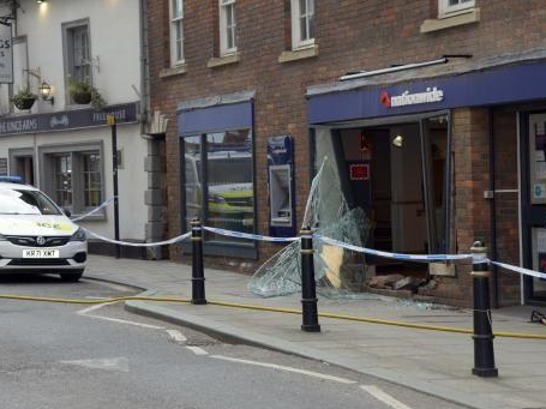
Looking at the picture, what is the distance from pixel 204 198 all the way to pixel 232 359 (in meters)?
10.3

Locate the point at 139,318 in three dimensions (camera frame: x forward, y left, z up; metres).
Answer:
(13.07, 1.55, -1.32)

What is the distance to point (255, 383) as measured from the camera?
29.1 feet

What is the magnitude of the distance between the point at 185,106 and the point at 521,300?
28.4ft

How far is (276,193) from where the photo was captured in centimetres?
1797

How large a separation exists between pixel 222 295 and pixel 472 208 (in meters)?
3.67

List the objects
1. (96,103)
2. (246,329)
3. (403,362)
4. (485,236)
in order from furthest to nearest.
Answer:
(96,103) > (485,236) > (246,329) > (403,362)

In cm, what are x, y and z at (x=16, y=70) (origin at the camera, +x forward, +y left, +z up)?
(2621, 600, 314)

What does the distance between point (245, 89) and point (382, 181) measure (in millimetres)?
3058

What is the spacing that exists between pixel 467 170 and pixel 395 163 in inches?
134

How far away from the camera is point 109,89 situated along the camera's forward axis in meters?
23.0

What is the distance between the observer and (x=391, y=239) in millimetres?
17233

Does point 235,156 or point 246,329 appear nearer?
point 246,329

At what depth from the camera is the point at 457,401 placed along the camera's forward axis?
814cm

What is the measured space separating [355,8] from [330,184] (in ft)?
8.53

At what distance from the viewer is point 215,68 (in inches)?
769

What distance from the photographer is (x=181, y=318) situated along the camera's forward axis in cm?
1243

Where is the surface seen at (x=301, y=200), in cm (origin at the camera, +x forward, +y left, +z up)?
(1727, -44, 6)

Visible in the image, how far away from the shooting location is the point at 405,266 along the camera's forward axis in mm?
17020

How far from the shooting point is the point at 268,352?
10528 millimetres

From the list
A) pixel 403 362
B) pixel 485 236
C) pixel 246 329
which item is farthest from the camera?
pixel 485 236

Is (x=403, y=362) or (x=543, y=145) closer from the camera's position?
(x=403, y=362)
